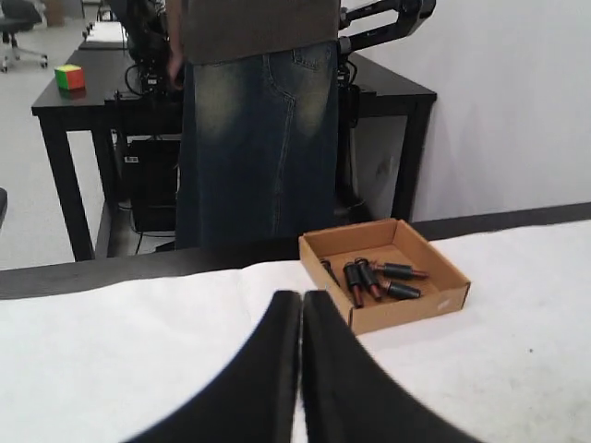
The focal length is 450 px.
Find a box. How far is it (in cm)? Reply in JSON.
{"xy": [446, 302], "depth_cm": 51.7}
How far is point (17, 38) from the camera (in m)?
4.334
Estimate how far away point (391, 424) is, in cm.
6.2
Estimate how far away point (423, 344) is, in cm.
48.6
